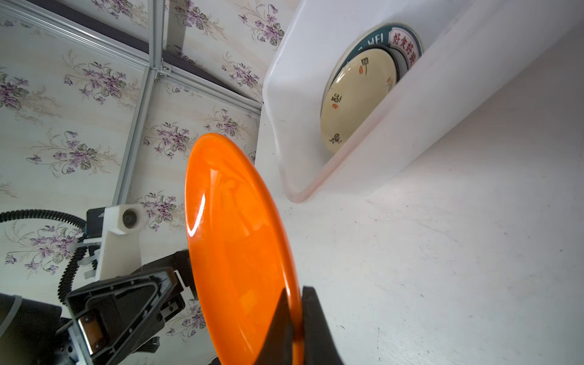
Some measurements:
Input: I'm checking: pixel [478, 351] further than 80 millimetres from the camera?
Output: Yep.
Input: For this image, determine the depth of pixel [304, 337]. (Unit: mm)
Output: Depth: 64 millimetres.
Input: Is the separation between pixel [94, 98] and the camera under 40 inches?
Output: Yep.
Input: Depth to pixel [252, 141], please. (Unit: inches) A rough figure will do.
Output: Roughly 35 inches.
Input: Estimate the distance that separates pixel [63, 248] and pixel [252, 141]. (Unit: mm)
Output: My estimate is 643 millimetres.
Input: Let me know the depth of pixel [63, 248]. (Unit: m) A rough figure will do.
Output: Around 0.55 metres.
